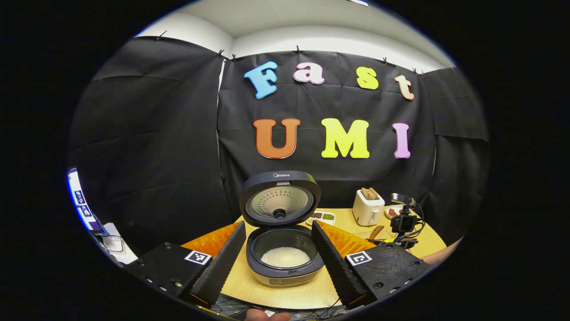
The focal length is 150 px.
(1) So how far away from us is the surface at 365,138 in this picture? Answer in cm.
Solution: 81.5 centimeters
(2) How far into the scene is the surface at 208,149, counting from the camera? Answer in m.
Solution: 0.842 meters
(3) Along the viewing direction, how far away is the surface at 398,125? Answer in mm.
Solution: 719 millimeters
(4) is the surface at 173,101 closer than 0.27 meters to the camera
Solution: No
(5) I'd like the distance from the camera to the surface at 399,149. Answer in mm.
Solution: 734 millimeters
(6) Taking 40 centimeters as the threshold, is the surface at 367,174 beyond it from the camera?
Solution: Yes
